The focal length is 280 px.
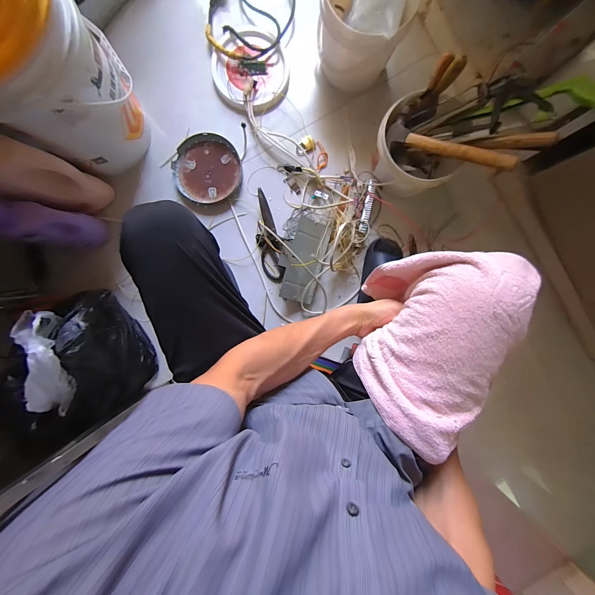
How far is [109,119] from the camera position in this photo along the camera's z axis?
68.1 cm

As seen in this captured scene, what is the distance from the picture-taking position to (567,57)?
604mm

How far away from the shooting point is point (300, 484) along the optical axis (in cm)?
22.5

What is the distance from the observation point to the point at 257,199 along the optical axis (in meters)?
0.816

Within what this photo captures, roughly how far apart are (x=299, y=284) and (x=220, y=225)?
11.68 inches

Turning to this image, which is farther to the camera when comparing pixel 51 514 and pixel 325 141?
pixel 325 141

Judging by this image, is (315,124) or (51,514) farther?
(315,124)

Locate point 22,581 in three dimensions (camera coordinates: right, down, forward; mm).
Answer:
(-128, 132, 130)

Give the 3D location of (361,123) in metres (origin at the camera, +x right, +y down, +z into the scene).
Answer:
(0.199, -0.543, 0.870)

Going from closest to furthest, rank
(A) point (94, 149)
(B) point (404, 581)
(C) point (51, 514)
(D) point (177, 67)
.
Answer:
(C) point (51, 514) < (B) point (404, 581) < (A) point (94, 149) < (D) point (177, 67)

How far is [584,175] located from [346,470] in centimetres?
83.2

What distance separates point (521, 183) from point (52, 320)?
4.140ft

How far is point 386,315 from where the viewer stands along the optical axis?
1.558 feet

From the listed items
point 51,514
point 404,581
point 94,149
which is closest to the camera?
point 51,514

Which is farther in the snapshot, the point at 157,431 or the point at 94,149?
the point at 94,149

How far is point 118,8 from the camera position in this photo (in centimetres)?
78.3

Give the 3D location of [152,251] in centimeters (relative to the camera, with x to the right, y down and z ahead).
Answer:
(-19.9, -6.4, 38.4)

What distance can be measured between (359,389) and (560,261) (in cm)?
73.0

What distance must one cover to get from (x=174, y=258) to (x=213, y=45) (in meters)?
0.792

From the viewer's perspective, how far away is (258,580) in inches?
6.07

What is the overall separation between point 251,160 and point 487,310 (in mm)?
745

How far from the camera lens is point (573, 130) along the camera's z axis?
0.617m

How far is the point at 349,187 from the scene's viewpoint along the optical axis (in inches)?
32.40
